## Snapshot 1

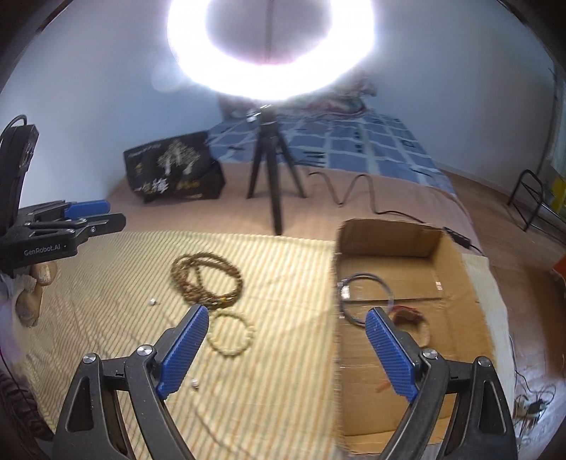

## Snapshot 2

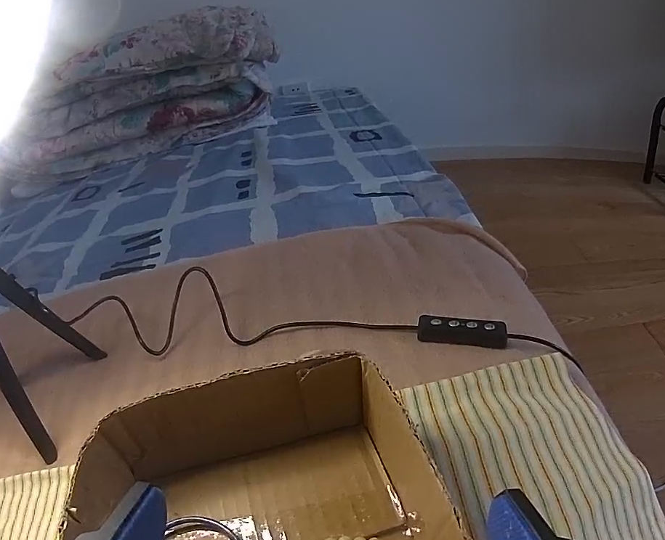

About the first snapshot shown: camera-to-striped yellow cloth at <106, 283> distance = 28.4 cm.
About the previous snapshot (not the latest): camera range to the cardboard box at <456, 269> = 22.1 cm.
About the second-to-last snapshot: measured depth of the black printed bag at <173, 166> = 39.0 cm.
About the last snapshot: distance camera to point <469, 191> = 137.8 cm.
